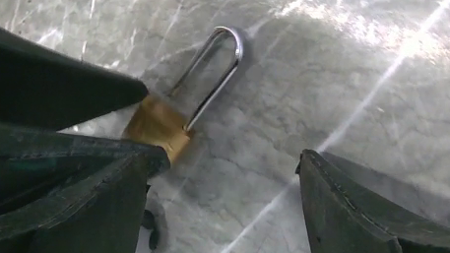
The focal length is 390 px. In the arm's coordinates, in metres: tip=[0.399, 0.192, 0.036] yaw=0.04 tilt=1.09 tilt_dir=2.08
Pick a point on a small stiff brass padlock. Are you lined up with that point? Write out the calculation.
Small stiff brass padlock: pixel (156, 124)
Going straight down, the gripper lands at: (261, 154)
Offset right in the image ~ -0.060 m
Offset up in the image ~ 0.013 m
Image right, in the arm's axes = (cos(yaw), sin(yaw)) = (cos(0.04), sin(0.04)) = (0.999, 0.040)
Image up, in the arm's axes = (-sin(yaw), cos(yaw)) = (-0.040, 0.999)
Move = offset right * image right + offset up * image up = -0.060 * (0.999, 0.040) + 0.013 * (-0.040, 0.999) = (-0.060, 0.011) m
New position = tip + move = (0.399, 0.192) + (-0.060, 0.011) = (0.339, 0.203) m
Length of the move = sqrt((-0.060)**2 + 0.011**2) = 0.061 m
Lined up (within 0.02 m)? 0.061 >= 0.02, so no
